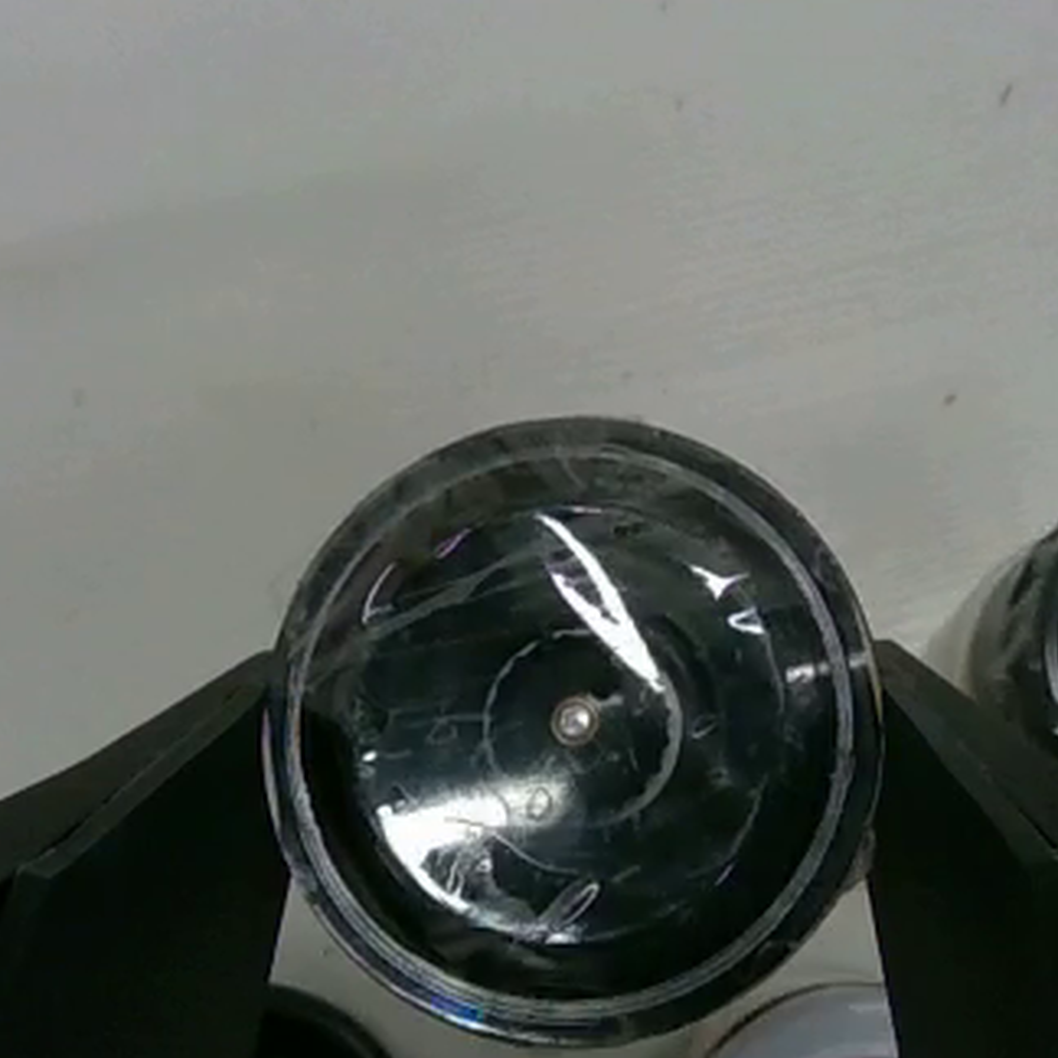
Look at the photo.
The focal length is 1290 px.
<question>From this photo, how wide is the silver-lidded jar at column 573, row 713 in centimeters? Leave out the unit.</question>
<answer>5.9</answer>
